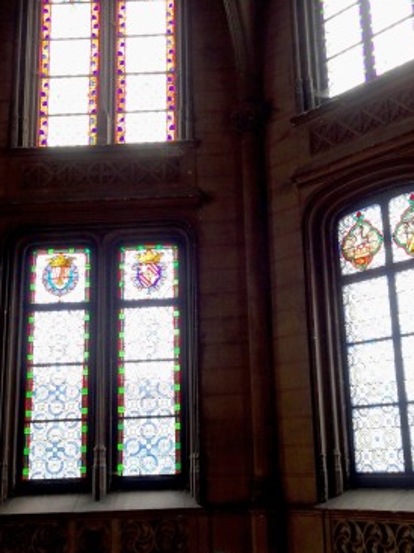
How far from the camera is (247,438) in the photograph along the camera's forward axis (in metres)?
8.43

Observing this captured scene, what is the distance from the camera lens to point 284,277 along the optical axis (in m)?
8.56

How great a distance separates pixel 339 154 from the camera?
817cm

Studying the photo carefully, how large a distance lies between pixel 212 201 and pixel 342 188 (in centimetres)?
168

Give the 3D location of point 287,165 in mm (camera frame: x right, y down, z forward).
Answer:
(924, -1269, 8847)

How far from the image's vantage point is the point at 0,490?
8632 mm

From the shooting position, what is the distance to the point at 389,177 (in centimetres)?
792

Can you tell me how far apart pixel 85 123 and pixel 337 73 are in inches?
127

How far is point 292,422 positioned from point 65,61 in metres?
5.51

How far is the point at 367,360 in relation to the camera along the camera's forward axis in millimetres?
7995

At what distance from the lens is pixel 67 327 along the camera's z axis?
9.27 m

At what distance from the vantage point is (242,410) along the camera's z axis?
28.0ft

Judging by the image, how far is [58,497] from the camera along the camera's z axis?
872 cm

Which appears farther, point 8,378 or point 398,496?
point 8,378

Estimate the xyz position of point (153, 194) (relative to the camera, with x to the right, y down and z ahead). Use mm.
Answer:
(-634, -980, 9283)

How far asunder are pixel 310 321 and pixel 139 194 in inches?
103

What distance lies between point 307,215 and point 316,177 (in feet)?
1.40

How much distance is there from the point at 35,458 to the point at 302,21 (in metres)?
5.95

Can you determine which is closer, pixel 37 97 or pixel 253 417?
pixel 253 417

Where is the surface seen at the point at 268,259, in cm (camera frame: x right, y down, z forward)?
(69, -20, 878)
